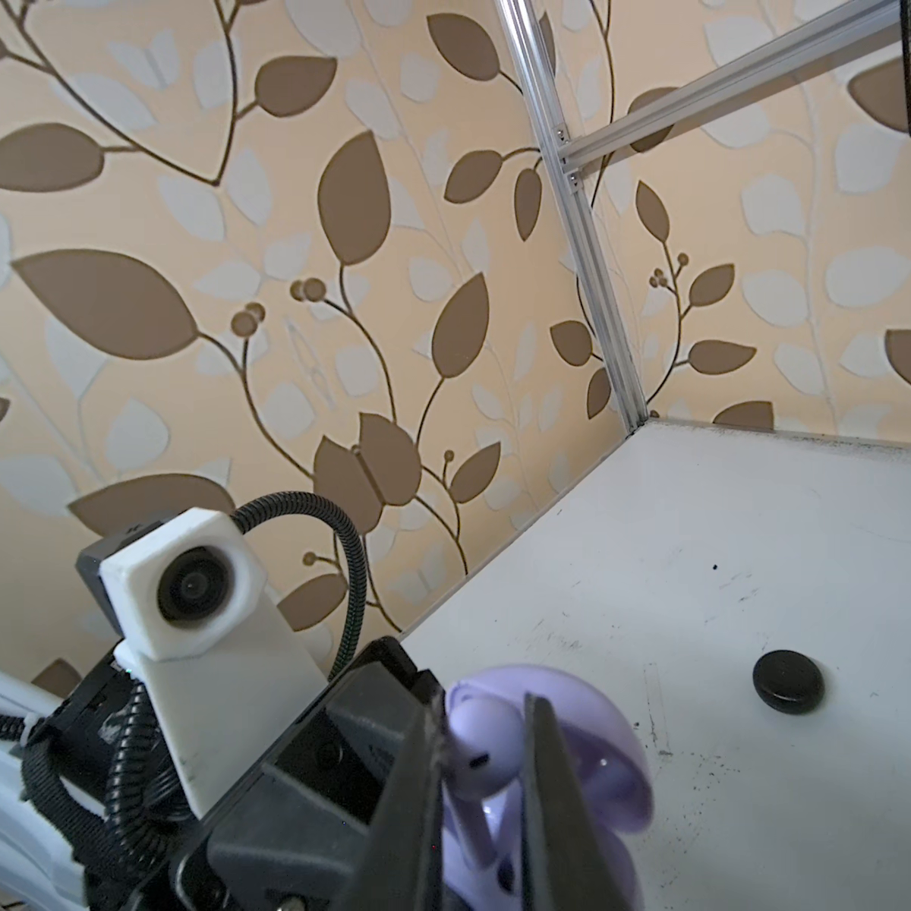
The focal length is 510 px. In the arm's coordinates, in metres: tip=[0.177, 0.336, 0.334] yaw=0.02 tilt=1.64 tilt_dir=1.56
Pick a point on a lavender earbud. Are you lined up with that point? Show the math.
Lavender earbud: pixel (482, 750)
Where the gripper would land if it went straight down: below the image
Offset right in the image ≈ 0.001 m
Offset up in the image ≈ -0.002 m
Image right, in the arm's axes = (cos(yaw), sin(yaw)) = (cos(0.02), sin(0.02)) = (1.000, 0.020)
Image up, in the arm's axes = (-sin(yaw), cos(yaw)) = (-0.020, 1.000)
Move = offset right × image right + offset up × image up = 0.001 × (1.000, 0.020) + (-0.002) × (-0.020, 1.000) = (0.001, -0.002) m
Goal = tip + move = (0.177, 0.336) + (0.001, -0.002) = (0.178, 0.334) m
Distance to move = √(0.001² + (-0.002)²) = 0.002 m
Lined up (within 0.02 m)? 0.002 < 0.02, so yes
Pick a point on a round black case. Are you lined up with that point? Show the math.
Round black case: pixel (789, 682)
Where the gripper would land if it went straight down: below the image
Offset right in the image ≈ 0.139 m
Offset up in the image ≈ 0.234 m
Image right, in the arm's axes = (cos(yaw), sin(yaw)) = (cos(0.02), sin(0.02)) = (1.000, 0.020)
Image up, in the arm's axes = (-sin(yaw), cos(yaw)) = (-0.020, 1.000)
Move = offset right × image right + offset up × image up = 0.139 × (1.000, 0.020) + 0.234 × (-0.020, 1.000) = (0.134, 0.237) m
Goal = tip + move = (0.177, 0.336) + (0.134, 0.237) = (0.311, 0.573) m
Distance to move = √(0.134² + 0.237²) = 0.272 m
Lined up (within 0.02 m)? 0.272 ≥ 0.02, so no
